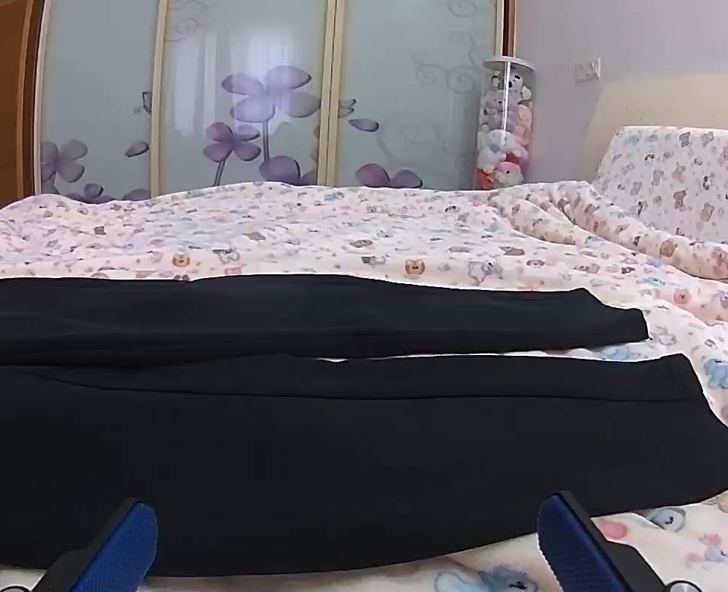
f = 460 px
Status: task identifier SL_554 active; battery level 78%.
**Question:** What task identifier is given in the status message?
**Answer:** The task identifier is SL_554.

**Question:** In this picture, how far from the camera is point <421, 359>?
**Answer:** 322 mm

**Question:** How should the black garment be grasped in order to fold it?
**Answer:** Gently pinch the fabric's edge.

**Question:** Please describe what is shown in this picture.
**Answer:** The picture shows a pair of black trousers laid out on a bed with a patterned cover, with blue gripper fingers at the lower edge and floral-decorated sliding panels in the background.

